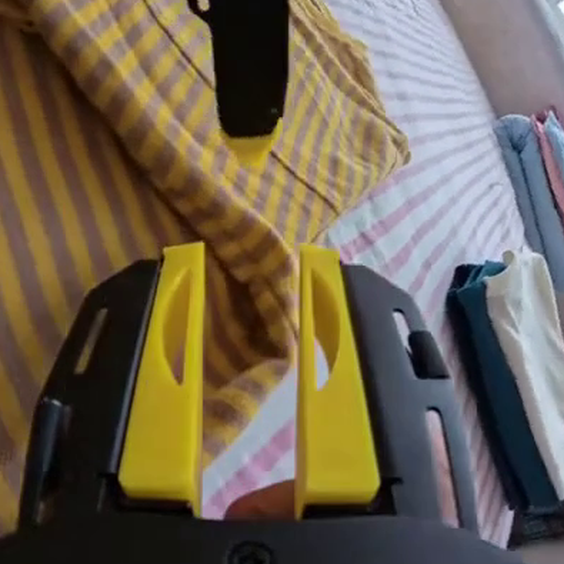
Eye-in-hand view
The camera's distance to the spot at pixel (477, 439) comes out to 22 inches.
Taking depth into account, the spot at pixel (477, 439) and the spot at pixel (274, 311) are 19 inches apart.
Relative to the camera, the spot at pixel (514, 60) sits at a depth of 62 inches.
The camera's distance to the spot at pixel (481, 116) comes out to 48 inches.
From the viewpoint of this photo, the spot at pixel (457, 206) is 28 inches away.
